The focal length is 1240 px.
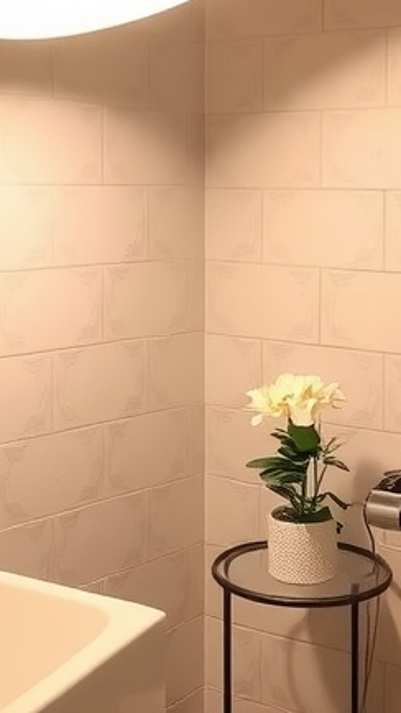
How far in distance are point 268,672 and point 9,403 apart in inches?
39.2

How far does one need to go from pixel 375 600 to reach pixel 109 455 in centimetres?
68

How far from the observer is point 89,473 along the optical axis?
2.67 meters

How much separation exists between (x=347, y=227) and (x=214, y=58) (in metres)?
0.54

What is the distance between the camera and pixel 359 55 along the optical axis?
267 cm

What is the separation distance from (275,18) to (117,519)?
1.19 metres

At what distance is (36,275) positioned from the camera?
2486 mm

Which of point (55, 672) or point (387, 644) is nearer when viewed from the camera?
point (55, 672)

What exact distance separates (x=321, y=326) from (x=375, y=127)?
1.53 ft

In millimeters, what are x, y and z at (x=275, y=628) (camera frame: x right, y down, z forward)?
(174, 630, 2972)

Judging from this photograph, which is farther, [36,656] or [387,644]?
[387,644]

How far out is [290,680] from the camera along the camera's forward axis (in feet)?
9.71

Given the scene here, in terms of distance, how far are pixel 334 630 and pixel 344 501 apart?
12.0 inches

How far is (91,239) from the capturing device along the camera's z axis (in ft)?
8.59

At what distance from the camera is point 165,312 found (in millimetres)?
2851

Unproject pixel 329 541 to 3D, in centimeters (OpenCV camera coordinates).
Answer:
(26, 37, 256)

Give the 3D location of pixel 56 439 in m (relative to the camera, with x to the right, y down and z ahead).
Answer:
(-0.30, 0.17, 2.57)

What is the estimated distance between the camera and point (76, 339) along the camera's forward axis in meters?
2.60

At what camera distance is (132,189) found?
2.71 m

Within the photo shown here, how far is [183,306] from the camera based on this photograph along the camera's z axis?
291 cm

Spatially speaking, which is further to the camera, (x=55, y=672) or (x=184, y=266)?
(x=184, y=266)
